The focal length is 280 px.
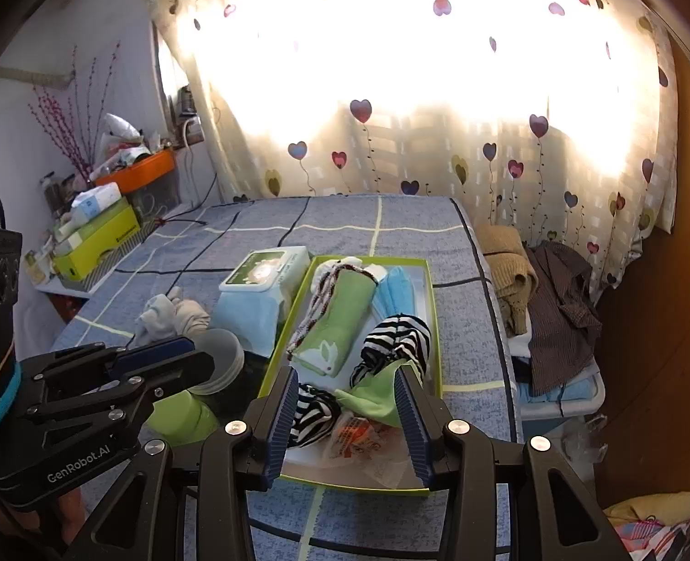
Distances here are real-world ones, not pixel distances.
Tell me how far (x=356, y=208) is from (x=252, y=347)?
407 millimetres

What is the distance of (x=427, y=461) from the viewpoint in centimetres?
6.6

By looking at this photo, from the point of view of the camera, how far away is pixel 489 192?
61.8 cm

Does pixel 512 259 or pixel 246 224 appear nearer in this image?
pixel 512 259

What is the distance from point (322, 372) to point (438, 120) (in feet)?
2.010

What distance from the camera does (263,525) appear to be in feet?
0.494

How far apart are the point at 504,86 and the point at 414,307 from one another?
2.078ft

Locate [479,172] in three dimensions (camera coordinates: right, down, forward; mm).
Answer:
(323, -267, 593)

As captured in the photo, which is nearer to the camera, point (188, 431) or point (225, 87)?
point (188, 431)

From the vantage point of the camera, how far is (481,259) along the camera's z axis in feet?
1.257

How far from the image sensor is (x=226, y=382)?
214 mm

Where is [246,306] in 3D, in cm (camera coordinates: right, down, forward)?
(-10.1, 2.6, 27.5)

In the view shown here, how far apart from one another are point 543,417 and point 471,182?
23.83 inches

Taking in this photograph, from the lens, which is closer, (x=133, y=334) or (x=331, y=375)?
(x=331, y=375)

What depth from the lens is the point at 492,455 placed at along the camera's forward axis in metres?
0.058

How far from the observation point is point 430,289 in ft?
1.043

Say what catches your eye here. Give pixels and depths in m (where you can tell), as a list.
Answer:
- shallow lime-green cardboard tray [430,319]
- rolled green cloth [341,310]: 0.274 m
- blue checked bedspread [382,219]: 0.540 m

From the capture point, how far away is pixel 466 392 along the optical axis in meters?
0.235
